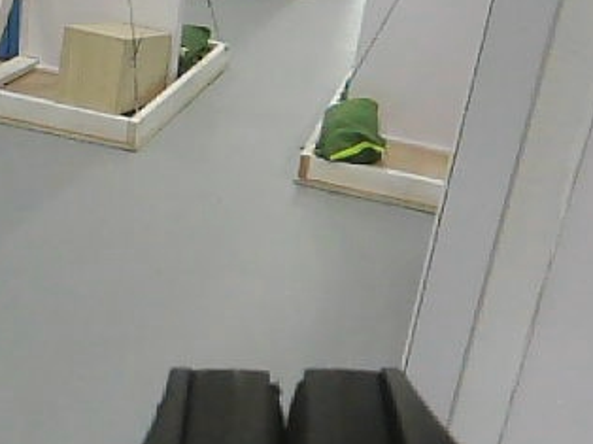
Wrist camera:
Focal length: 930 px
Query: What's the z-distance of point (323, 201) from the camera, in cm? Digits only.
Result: 275.9
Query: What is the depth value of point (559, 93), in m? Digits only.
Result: 0.472
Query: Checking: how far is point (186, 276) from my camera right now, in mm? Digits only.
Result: 2211
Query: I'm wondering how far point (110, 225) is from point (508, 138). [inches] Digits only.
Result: 78.7
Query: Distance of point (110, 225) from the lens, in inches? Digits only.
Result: 94.1
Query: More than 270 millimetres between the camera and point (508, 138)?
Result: Yes.
